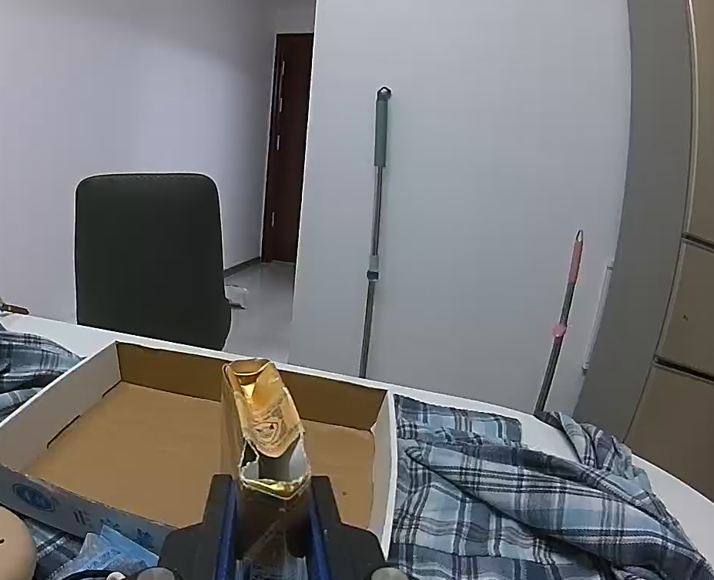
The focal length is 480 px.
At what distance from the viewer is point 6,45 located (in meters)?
1.366

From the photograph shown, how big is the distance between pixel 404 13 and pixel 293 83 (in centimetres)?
296.9

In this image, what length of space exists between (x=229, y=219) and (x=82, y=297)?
271.2cm

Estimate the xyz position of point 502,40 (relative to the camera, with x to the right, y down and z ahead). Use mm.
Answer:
(453, -734, 1207)

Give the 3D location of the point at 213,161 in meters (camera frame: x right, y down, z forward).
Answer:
(-1.012, -0.975, 3.302)

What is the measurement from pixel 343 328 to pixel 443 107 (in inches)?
29.43

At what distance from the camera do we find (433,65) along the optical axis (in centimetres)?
127.3

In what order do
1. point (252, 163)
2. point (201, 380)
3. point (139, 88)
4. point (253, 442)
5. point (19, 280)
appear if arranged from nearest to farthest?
1. point (253, 442)
2. point (201, 380)
3. point (19, 280)
4. point (139, 88)
5. point (252, 163)

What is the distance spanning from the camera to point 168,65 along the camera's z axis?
252.7cm

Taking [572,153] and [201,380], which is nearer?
[201,380]

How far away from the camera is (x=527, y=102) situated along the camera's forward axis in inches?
48.59

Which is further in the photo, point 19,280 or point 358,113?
point 19,280

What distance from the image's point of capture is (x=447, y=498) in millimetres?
305

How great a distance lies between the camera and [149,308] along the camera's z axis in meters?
1.101

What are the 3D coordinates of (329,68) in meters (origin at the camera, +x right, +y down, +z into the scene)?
(-0.055, -0.677, 1.337)

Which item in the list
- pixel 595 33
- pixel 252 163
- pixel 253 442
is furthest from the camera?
pixel 252 163

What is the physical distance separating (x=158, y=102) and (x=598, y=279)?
8.124 feet

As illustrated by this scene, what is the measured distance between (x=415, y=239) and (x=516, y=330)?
1.317ft

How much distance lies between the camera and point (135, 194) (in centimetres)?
99.5

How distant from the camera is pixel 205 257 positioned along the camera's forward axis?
1144 mm

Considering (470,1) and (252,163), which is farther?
(252,163)

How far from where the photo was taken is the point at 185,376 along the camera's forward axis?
1.216 ft

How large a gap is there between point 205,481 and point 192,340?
976 millimetres
